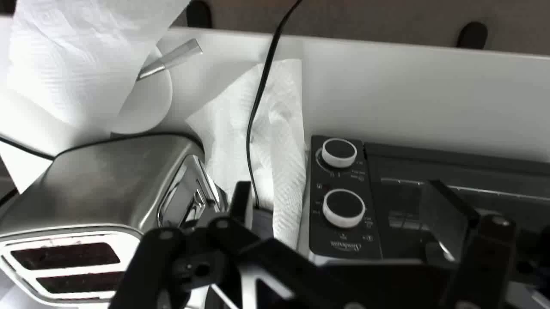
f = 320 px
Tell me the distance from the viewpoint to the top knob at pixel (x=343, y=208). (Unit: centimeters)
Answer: 31.6
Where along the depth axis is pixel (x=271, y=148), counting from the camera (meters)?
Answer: 0.426
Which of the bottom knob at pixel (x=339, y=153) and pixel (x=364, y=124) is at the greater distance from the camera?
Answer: pixel (x=364, y=124)
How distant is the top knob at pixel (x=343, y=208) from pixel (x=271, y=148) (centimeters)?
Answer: 14.7
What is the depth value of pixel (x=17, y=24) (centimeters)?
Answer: 39.7
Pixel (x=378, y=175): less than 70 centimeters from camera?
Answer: yes
